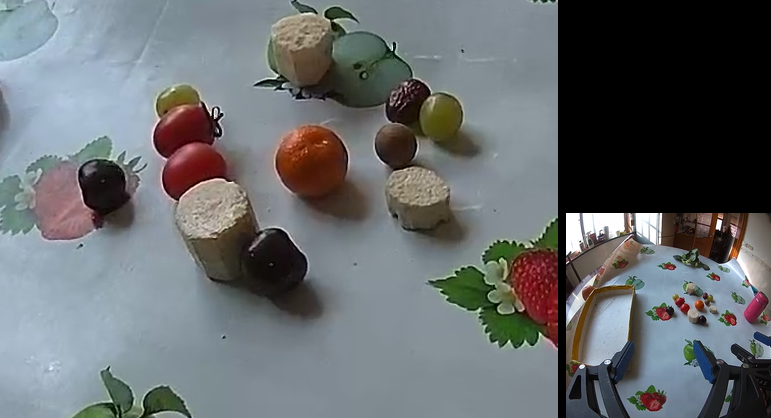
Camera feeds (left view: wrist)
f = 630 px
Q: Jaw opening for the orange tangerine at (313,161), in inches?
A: 1.4
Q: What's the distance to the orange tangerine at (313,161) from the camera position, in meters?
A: 0.293
